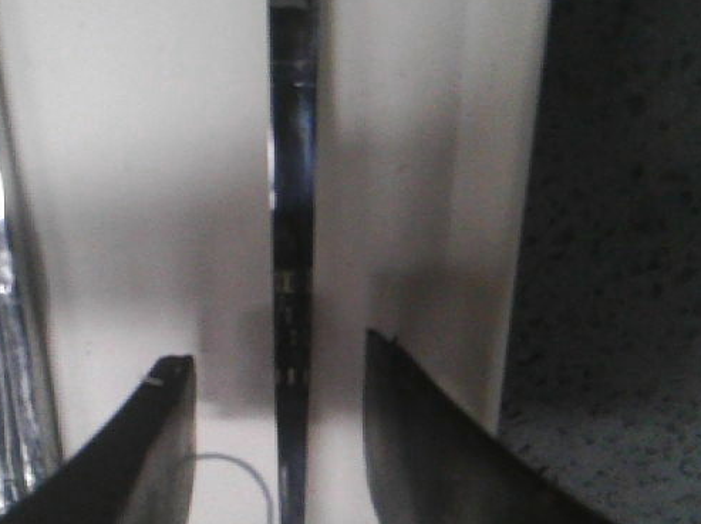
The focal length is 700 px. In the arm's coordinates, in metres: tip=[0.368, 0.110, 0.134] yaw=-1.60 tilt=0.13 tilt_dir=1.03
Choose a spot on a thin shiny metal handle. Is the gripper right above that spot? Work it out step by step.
Thin shiny metal handle: pixel (20, 411)
Going straight down, the gripper lands at: (296, 358)
Gap right in the image ~ -0.055 m
Gap up in the image ~ -0.013 m
Image right, in the arm's axes = (cos(yaw), sin(yaw)) = (cos(-1.60), sin(-1.60)) = (-0.029, -1.000)
Image up, in the arm's axes = (-sin(yaw), cos(yaw)) = (1.000, -0.029)
Move = gap right * image right + gap up * image up = -0.055 * (-0.029, -1.000) + (-0.013) * (1.000, -0.029) = (-0.011, 0.055) m
Target = tip + move = (0.368, 0.110) + (-0.011, 0.055) = (0.357, 0.165) m
Distance to move = sqrt((-0.011)**2 + 0.055**2) = 0.056 m
Lined up (within 0.02 m)? 0.056 >= 0.02, so no
